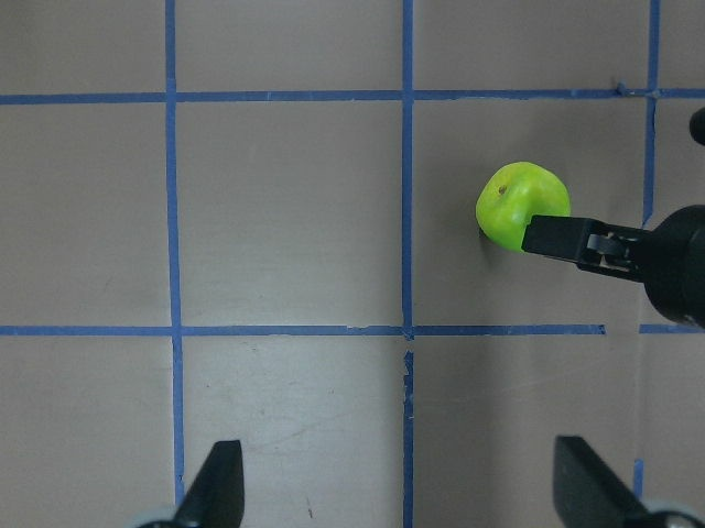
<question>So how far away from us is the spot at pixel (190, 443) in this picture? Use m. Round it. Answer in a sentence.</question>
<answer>In this image, the depth of the spot at pixel (190, 443) is roughly 0.54 metres.</answer>
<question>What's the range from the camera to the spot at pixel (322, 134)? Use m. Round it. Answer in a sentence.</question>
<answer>From where the picture was taken, the spot at pixel (322, 134) is about 0.52 metres away.</answer>
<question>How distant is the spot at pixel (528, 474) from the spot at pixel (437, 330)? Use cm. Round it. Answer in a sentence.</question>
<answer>The actual distance between the spot at pixel (437, 330) and the spot at pixel (528, 474) is close to 18 centimetres.</answer>
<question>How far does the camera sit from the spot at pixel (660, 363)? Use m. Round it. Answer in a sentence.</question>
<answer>The estimated depth of the spot at pixel (660, 363) from the camera is 0.53 metres.</answer>
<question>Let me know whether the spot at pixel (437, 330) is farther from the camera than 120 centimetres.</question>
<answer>Nope.</answer>
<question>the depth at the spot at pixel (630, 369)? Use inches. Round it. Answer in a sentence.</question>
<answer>The spot at pixel (630, 369) lies at roughly 21 inches from the camera.</answer>
